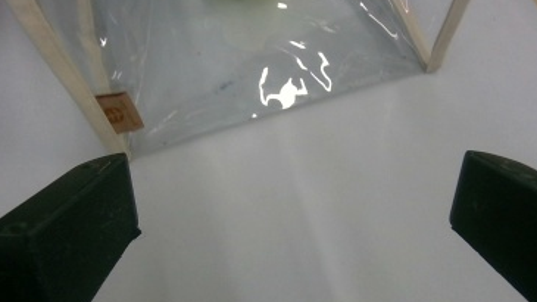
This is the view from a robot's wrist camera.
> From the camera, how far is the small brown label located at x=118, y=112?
19 cm
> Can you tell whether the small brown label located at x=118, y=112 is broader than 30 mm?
no
